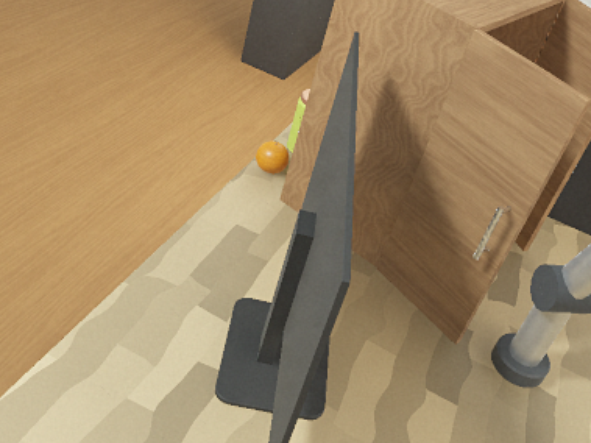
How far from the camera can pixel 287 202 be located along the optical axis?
1445mm

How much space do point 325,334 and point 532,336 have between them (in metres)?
0.62

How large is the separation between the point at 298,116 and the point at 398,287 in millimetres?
476

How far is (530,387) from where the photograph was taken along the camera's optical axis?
119.3cm

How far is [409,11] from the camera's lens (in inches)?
43.41

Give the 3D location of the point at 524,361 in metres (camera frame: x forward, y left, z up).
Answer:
(1.183, -0.403, -0.246)

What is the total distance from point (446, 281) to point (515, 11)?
49.3cm

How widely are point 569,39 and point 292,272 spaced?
811 mm

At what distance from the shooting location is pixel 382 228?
1.31 metres

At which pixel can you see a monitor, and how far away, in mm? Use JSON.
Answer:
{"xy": [320, 300], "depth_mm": 731}

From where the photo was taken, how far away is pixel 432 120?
1152mm

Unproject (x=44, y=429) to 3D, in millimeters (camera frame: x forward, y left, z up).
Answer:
(949, 329, -274)

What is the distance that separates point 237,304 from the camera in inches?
46.63

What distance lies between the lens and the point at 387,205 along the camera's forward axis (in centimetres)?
128.2

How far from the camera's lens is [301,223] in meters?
0.95
